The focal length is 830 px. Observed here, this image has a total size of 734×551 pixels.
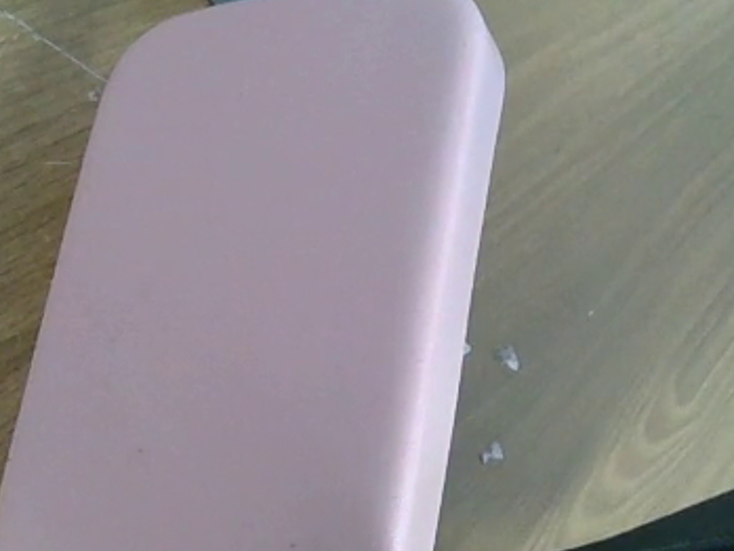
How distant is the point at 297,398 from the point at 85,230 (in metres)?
0.05

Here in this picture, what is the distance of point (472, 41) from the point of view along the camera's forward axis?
0.12m

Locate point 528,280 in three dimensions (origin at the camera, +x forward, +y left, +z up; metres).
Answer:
(0.249, -0.048, -0.002)

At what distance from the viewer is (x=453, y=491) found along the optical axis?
216mm

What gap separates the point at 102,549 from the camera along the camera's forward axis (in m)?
0.11

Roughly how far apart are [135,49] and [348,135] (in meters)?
0.05

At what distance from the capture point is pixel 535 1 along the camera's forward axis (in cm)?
27.1

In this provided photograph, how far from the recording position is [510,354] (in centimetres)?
23.9

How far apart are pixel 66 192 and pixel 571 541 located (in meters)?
0.18

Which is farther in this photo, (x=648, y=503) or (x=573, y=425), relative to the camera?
(x=648, y=503)

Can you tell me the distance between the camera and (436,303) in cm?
10.3

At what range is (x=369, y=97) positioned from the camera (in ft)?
0.38

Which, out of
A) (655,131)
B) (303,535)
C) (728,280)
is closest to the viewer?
(303,535)

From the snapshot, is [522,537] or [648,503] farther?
[648,503]

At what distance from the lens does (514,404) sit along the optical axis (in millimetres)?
237

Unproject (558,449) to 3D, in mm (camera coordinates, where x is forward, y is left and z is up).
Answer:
(247, -57, -52)

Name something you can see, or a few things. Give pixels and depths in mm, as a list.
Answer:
- pink case [261,327]: 110 mm

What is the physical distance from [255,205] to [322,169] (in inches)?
0.43
